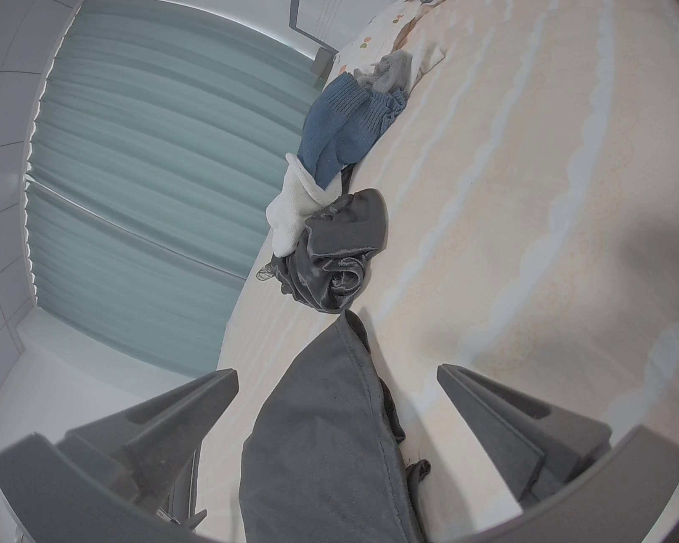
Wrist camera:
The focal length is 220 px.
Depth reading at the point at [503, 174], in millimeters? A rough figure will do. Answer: Approx. 117 mm
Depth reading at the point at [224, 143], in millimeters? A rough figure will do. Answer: Approx. 1211 mm
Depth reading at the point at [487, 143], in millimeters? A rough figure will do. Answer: Approx. 133 mm
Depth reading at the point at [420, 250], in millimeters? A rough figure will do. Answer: Approx. 166 mm
